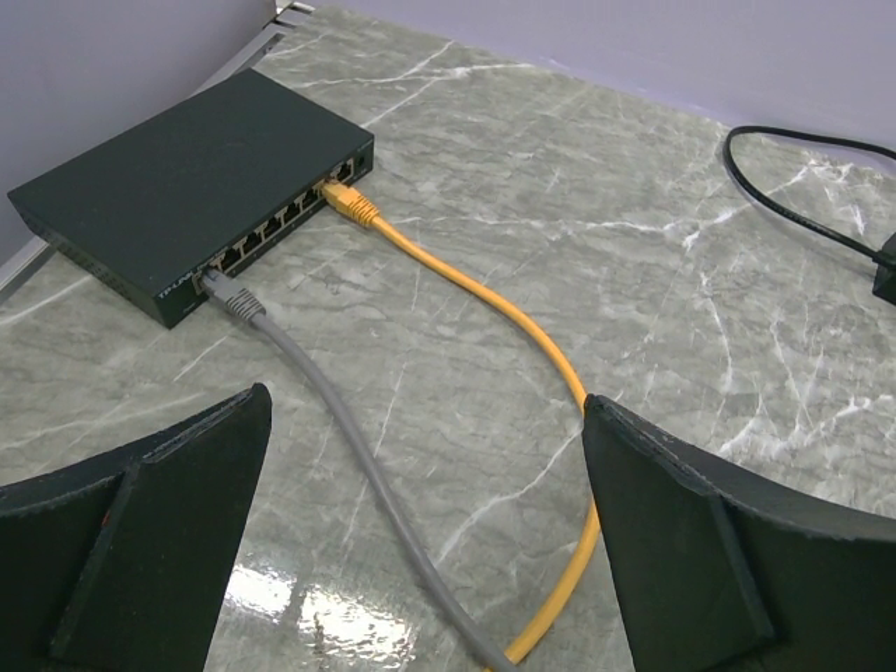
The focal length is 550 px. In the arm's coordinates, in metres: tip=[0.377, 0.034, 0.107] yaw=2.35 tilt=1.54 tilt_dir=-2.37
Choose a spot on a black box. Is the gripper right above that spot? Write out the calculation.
Black box: at (200, 188)
Where the gripper would land: (397, 517)
Error right in the image: about -0.113 m
Error up in the image: about 0.153 m
Image right, in the arm's axes = (cos(yaw), sin(yaw)) = (cos(2.35), sin(2.35)) = (-0.703, 0.711)
Image up, in the arm's axes = (-sin(yaw), cos(yaw)) = (-0.711, -0.703)
Move = error right * image right + error up * image up = -0.113 * (-0.703, 0.711) + 0.153 * (-0.711, -0.703) = (-0.029, -0.188) m
New position = tip + move = (0.377, 0.034) + (-0.029, -0.188) = (0.348, -0.154) m
Length of the move = sqrt((-0.029)^2 + (-0.188)^2) = 0.190 m
Lined up (within 0.02 m)? 0.190 >= 0.02, so no
